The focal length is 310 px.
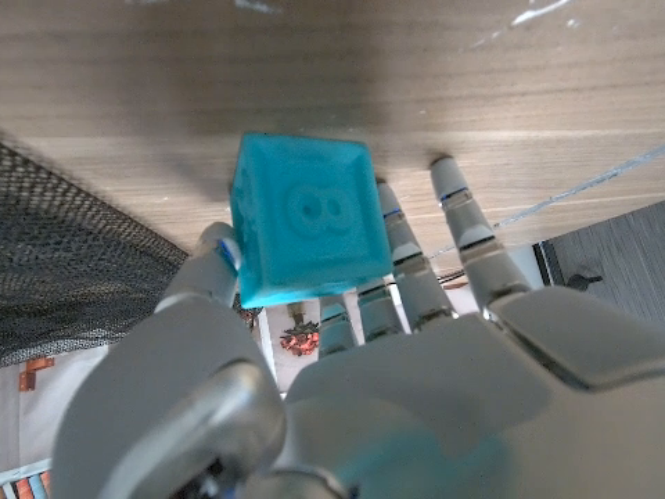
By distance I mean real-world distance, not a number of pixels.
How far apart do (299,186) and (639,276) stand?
1831mm

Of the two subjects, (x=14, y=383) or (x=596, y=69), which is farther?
(x=14, y=383)

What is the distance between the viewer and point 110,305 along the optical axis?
323 millimetres

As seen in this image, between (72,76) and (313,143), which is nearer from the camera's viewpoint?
(72,76)

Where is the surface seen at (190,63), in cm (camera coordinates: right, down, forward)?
(-3.8, -4.5, 8.1)

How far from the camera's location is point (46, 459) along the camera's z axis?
0.534 meters

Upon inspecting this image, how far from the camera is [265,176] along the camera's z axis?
0.108 m

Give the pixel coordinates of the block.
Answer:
(304,219)

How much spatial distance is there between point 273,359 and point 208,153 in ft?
2.012

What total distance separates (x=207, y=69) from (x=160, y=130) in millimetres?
31

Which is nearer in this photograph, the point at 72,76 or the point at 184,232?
the point at 72,76

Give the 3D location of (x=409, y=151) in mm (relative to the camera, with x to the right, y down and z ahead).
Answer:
(36, -42, 149)

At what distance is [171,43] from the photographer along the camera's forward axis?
74mm

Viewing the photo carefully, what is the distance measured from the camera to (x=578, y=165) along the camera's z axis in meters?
0.212

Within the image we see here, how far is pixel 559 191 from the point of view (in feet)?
0.869

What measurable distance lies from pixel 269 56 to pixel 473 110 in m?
0.085

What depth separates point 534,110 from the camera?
0.137m

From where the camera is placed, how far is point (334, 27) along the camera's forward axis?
3.15 inches
